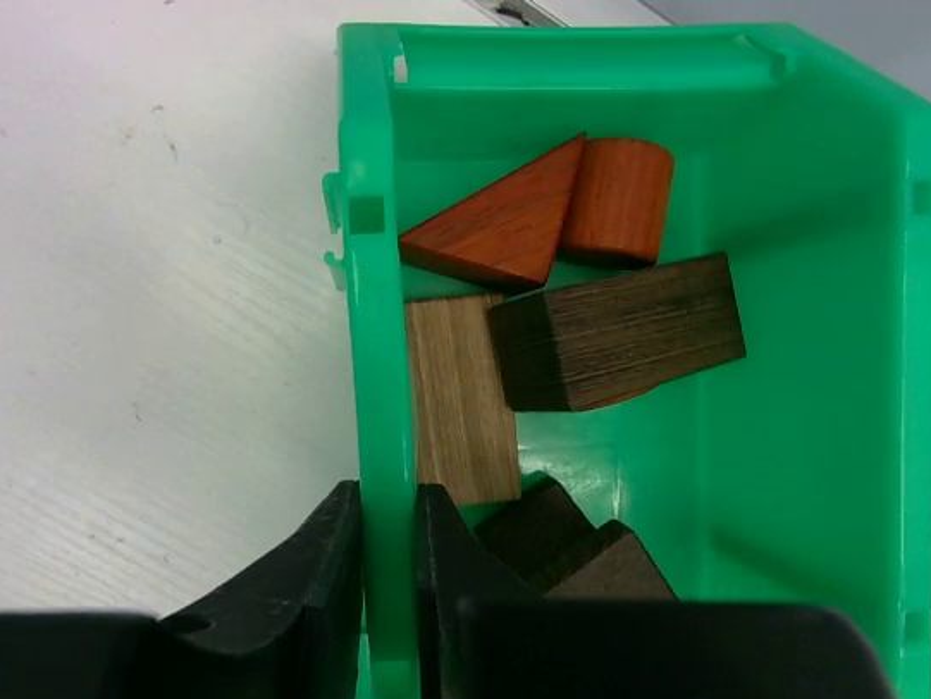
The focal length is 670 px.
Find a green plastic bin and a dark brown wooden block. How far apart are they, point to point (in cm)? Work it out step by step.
Green plastic bin: pixel (773, 474), depth ≈ 18.6 cm
Dark brown wooden block: pixel (585, 345), depth ≈ 16.9 cm
Offset across the image ≈ 6.6 cm
Depth offset = 18.6 − 16.9 = 1.7 cm
Distance = √(offset across the image² + depth offset²) = √(6.6² + 1.7²) = 6.8 cm
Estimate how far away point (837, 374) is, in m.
0.164
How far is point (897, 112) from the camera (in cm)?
14.3
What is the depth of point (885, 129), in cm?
14.5
